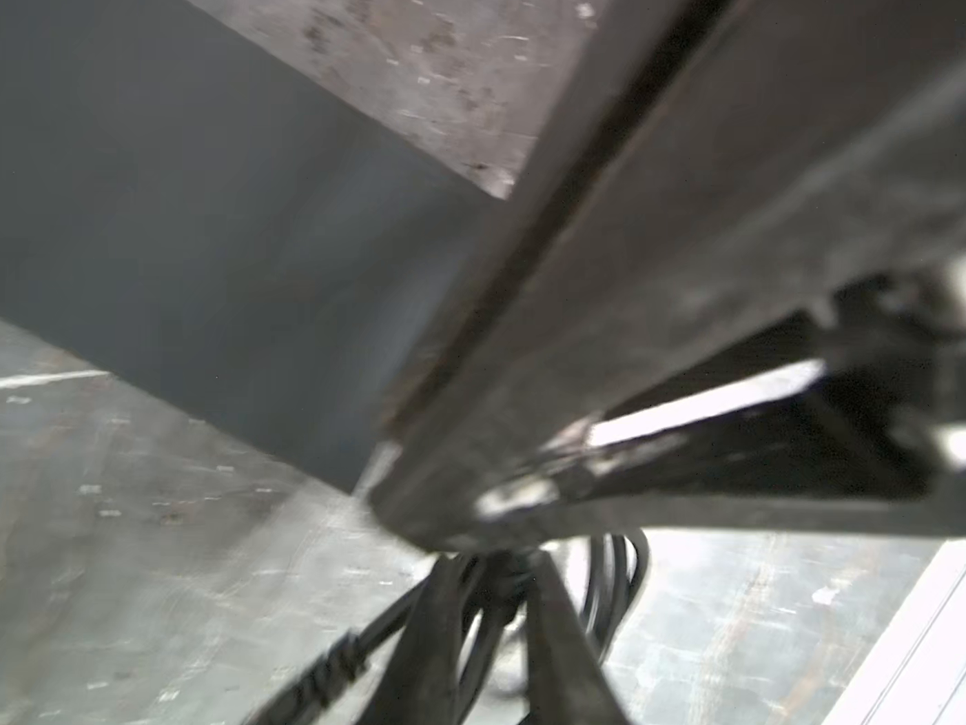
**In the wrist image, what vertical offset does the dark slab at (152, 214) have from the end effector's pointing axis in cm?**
5.2 up

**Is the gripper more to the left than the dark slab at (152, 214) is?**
No

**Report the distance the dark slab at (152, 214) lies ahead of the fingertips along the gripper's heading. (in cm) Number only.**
7.6

